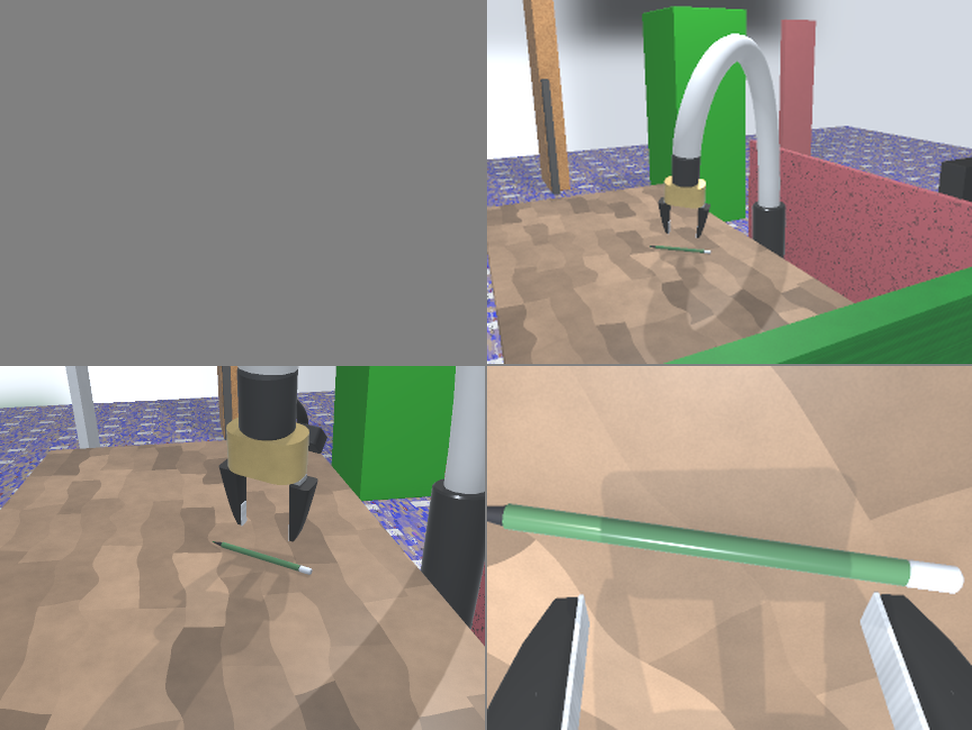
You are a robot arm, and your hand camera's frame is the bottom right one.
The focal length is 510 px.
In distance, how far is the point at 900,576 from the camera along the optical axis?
5.71 inches

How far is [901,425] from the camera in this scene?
0.406 feet

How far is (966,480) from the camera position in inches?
5.27

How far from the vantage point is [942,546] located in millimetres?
148

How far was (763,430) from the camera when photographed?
0.124m

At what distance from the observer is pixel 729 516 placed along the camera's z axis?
14.1 centimetres

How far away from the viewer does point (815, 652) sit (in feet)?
0.581
